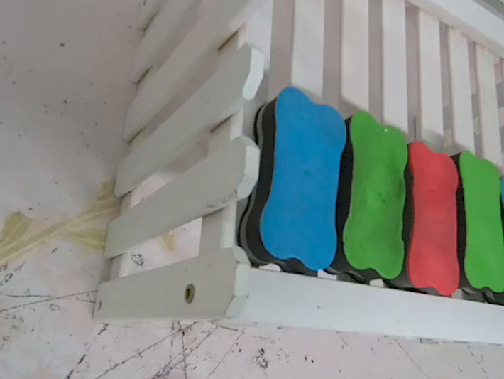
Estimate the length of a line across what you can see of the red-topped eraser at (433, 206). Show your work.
Real span ≈ 6.7 cm
Opposite edges: (429, 289), (437, 153)
Span in pixels = √((437 - 429)² + (289 - 153)²) = 136 px
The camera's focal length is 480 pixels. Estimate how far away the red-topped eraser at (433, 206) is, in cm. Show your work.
Depth = focal length · real span / span in pixels = 480 · 6.7 / 136 = 23.6 cm
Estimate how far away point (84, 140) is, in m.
0.302
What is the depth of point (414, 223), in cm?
23.0
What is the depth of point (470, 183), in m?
0.263
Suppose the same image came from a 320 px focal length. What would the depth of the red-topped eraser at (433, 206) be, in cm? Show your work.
Depth = focal length · real span / span in pixels = 320 · 6.7 / 136 = 15.8 cm
